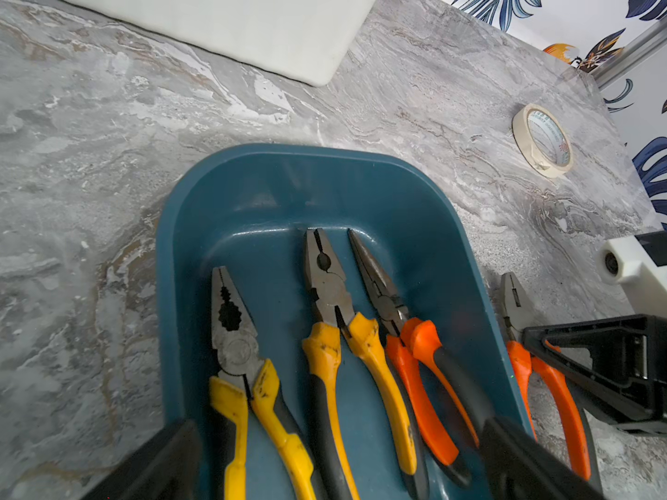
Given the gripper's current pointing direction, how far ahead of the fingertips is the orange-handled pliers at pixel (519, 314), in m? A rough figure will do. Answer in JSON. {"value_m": 0.16}
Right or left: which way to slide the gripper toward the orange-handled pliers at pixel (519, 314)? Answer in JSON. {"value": "right"}
